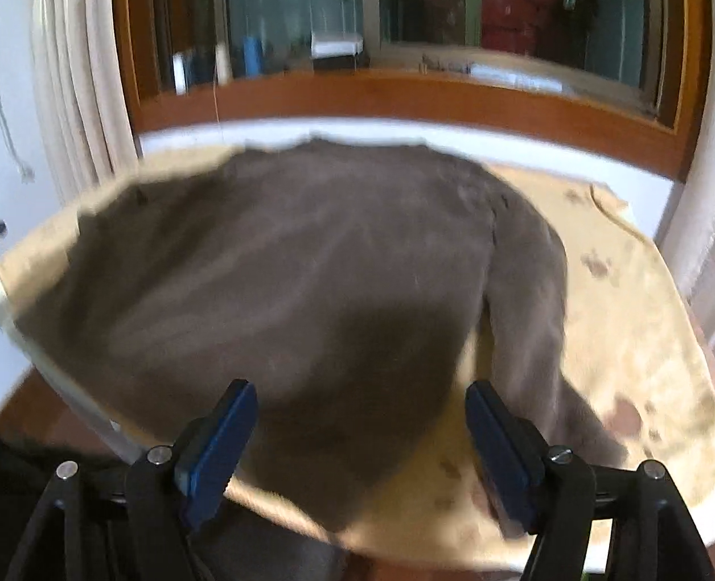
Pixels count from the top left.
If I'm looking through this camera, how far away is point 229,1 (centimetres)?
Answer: 69.4 centimetres
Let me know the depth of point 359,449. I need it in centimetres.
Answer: 19.5 centimetres
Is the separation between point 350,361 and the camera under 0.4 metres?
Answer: Yes
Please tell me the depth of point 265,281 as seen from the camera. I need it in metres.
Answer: 0.320 metres
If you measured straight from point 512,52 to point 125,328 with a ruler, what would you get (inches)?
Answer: 34.5 inches
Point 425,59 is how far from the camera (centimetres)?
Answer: 66.2 centimetres
